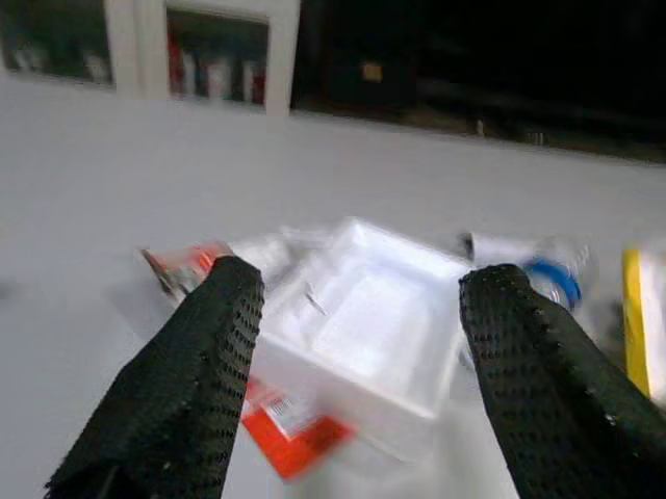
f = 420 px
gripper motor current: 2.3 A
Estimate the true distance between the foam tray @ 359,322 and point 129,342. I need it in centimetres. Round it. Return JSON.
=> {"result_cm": 13}
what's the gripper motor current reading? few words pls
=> 2.3 A
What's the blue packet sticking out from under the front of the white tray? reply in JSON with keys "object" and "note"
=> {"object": "flat packet with a white barcode label", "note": "it's red-orange, not blue"}
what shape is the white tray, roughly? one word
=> Rectangular
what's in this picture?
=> Two dark textured gripper fingers are on either side of an empty white tray on a pale surface, with a few packets and other small items around it.
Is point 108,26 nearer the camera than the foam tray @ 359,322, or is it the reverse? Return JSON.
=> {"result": "foam tray @ 359,322"}
